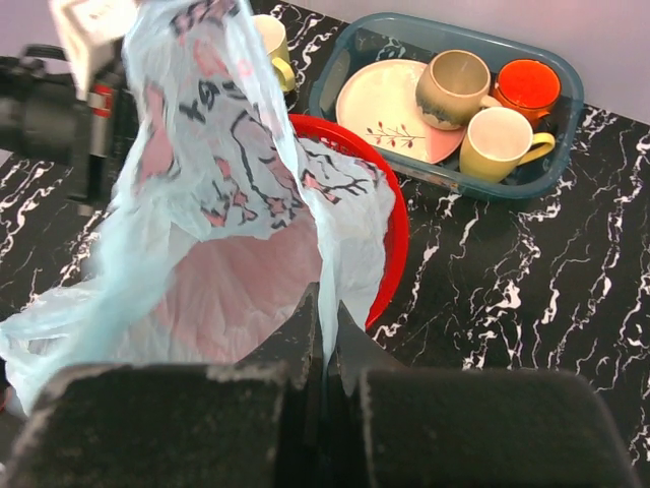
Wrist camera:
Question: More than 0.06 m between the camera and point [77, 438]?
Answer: no

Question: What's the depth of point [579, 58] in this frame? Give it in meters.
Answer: About 0.579 m.

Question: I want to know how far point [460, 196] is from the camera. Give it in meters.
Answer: I'd say 0.600 m.

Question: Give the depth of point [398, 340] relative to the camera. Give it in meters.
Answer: Roughly 0.539 m from the viewpoint.

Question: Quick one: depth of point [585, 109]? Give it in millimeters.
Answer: Its depth is about 633 mm.

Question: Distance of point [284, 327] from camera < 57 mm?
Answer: no

